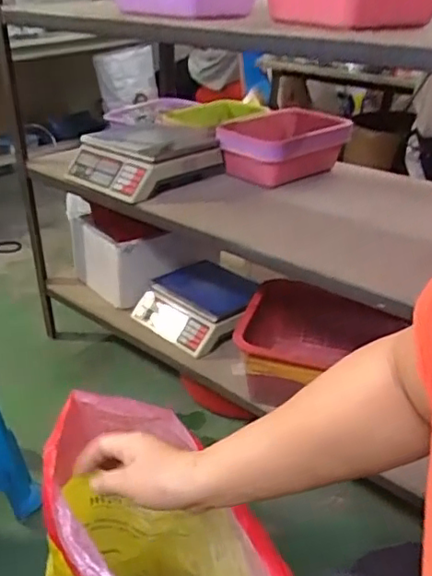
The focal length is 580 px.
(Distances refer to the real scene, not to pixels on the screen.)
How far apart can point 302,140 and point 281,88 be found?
0.797 metres

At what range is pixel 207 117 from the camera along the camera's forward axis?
1.532 metres

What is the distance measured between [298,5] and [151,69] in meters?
1.409

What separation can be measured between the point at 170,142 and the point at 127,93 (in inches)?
44.83

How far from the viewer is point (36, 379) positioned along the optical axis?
5.854 feet

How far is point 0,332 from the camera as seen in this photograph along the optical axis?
5.912 ft

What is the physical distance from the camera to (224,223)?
1240 millimetres

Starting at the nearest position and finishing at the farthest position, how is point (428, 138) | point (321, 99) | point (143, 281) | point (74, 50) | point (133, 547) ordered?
point (133, 547), point (428, 138), point (143, 281), point (74, 50), point (321, 99)

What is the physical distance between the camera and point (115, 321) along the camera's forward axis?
1.695 metres

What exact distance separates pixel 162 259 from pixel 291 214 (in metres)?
0.456

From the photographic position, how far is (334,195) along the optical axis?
1369 mm

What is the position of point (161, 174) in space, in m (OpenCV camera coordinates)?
(-0.123, -0.247, 1.321)

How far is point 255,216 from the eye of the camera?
1.277m

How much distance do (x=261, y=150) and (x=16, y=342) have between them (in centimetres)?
99.1

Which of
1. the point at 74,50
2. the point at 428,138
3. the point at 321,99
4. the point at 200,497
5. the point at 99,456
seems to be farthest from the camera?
the point at 321,99

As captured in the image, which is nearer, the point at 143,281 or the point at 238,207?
the point at 238,207

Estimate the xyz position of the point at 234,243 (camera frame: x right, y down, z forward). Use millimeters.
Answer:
(34, -85, 1185)

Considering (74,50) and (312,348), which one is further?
(74,50)

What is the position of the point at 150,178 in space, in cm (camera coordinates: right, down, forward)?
(-14.7, -23.8, 131.2)

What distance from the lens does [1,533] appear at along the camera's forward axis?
47.42 inches

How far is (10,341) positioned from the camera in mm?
1793

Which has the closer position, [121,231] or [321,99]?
[121,231]

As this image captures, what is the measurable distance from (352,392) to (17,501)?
1.051m
